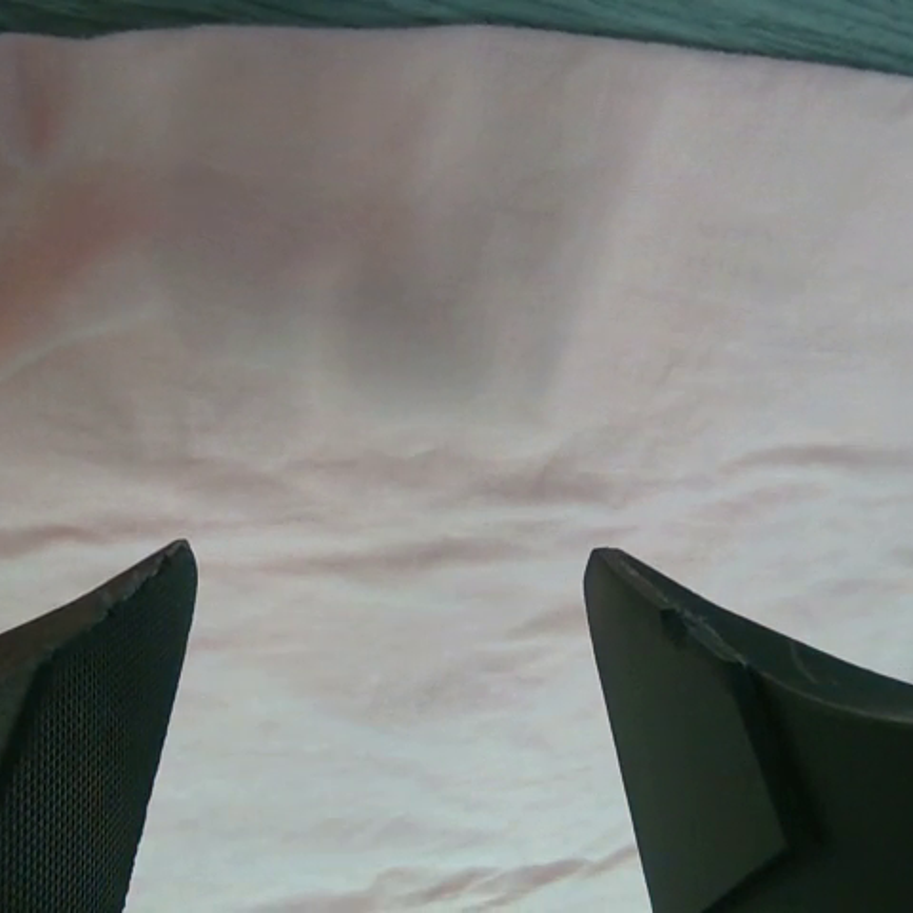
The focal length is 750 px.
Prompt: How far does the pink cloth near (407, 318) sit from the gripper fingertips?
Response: 52 mm, roughly.

